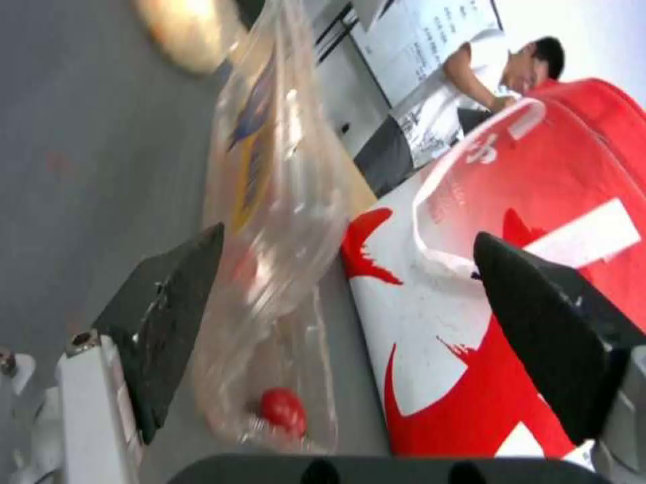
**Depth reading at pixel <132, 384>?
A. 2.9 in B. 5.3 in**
A

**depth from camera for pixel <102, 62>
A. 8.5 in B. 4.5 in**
A

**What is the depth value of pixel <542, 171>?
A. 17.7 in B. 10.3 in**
B

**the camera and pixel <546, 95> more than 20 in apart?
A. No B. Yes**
A

